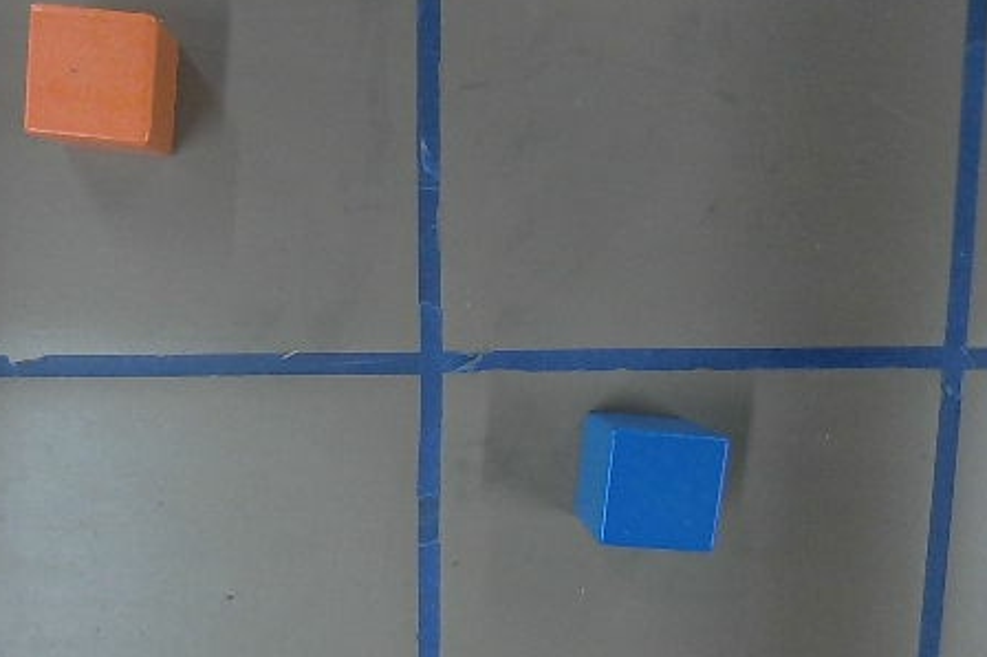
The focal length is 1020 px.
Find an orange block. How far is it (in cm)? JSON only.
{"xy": [104, 65], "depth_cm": 39.3}
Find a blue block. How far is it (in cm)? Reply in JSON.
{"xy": [653, 470], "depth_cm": 42.3}
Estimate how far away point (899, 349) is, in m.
0.463
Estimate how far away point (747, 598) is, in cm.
48.1
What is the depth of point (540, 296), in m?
0.458
